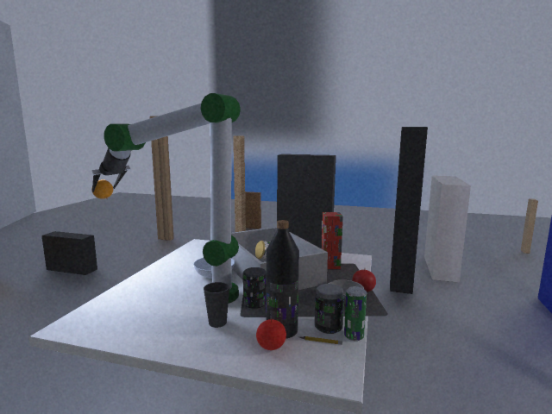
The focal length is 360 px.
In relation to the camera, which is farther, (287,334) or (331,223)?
(331,223)

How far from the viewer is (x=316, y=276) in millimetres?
1275

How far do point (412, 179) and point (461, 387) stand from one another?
131.4 centimetres

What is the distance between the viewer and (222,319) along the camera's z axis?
101.5cm

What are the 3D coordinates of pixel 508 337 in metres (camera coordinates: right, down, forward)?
(1.360, 0.765, 2.115)

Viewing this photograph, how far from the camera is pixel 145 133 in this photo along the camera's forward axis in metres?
1.073

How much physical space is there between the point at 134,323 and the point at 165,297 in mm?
167

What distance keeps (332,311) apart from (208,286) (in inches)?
14.00

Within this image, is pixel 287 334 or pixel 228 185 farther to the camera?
pixel 228 185

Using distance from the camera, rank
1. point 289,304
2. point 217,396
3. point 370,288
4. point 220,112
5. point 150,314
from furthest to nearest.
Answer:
point 217,396 → point 370,288 → point 150,314 → point 220,112 → point 289,304

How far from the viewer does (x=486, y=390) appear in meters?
1.688

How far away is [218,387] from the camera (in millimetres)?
1699

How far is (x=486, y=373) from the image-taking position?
1.807m

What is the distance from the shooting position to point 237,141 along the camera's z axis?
9.115 ft

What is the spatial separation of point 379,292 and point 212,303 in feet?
6.484

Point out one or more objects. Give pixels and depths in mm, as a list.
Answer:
- jar [329,308]: 964 mm
- can [354,313]: 933 mm
- bottle [282,279]: 926 mm

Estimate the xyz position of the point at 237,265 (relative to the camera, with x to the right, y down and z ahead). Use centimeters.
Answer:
(-14.6, 22.1, 137.2)

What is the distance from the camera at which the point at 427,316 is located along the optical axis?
2.345 m
